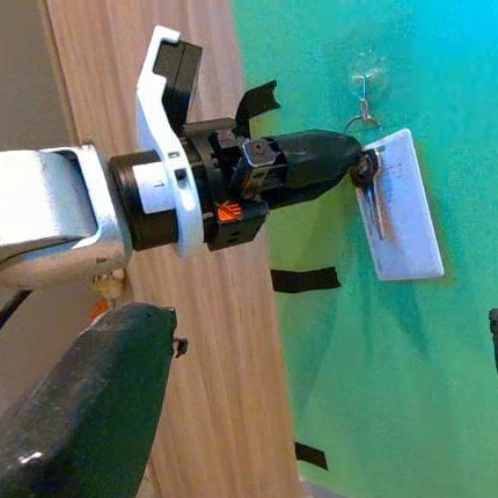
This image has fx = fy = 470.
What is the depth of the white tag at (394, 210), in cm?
27.7
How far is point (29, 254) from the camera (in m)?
0.199
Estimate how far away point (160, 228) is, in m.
0.225
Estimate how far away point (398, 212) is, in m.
0.270
